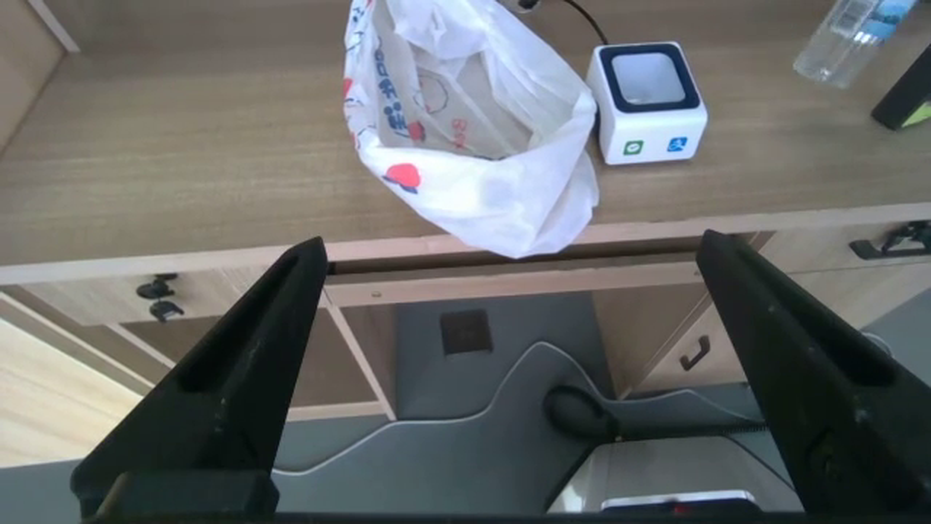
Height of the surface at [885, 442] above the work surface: 29.0 cm
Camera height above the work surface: 36.0 cm
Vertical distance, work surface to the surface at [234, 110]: 0.0 cm
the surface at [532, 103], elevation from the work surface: 1.8 cm
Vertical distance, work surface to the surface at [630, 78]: 6.2 cm
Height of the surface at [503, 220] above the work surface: 6.0 cm
